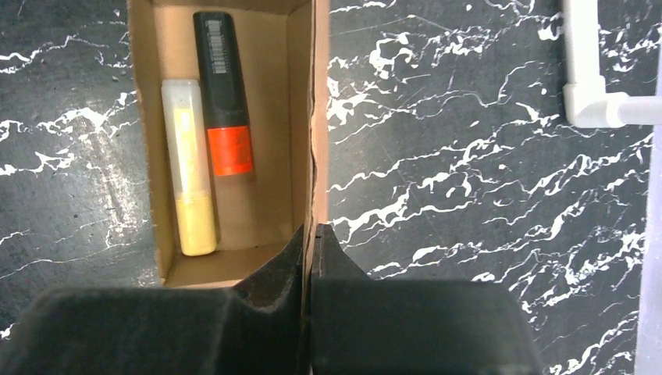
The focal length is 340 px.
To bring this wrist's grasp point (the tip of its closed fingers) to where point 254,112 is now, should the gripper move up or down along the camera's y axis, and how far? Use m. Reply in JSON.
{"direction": "up", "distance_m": 0.075}

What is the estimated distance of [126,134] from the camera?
0.22 meters

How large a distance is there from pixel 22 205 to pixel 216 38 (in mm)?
160

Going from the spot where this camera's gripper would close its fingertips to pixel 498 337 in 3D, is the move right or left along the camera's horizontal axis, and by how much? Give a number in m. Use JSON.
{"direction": "right", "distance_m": 0.023}

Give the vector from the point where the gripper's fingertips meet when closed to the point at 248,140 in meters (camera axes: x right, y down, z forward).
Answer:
(-0.050, -0.053, 0.088)

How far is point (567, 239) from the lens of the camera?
40.6 centimetres

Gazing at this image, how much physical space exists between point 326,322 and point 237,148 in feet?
0.70

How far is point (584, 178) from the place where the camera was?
1.304 ft

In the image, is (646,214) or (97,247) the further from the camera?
(646,214)

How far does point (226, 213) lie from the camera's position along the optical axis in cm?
25.1

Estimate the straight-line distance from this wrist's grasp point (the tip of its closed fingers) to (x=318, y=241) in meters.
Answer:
0.03

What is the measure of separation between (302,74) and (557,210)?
0.34 metres

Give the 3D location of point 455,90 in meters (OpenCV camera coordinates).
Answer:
(0.113, -0.092, 0.309)

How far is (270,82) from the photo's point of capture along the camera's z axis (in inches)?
9.70

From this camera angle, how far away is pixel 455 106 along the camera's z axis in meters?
0.31

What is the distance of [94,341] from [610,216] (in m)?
0.55

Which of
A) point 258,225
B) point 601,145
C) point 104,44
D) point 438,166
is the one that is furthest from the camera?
point 601,145

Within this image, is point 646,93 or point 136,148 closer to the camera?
point 136,148

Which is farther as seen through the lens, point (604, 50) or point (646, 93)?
point (646, 93)

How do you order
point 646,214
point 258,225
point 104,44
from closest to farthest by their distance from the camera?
point 104,44, point 258,225, point 646,214

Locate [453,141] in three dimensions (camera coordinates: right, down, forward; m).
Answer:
(0.115, -0.047, 0.318)

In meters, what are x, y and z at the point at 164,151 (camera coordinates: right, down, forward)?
(-0.113, -0.026, 0.228)

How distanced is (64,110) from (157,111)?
5.3 cm

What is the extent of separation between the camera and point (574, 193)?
1.301ft

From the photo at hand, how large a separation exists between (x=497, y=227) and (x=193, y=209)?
30.2cm

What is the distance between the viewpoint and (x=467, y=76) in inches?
12.22

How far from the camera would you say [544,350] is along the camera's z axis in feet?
1.42
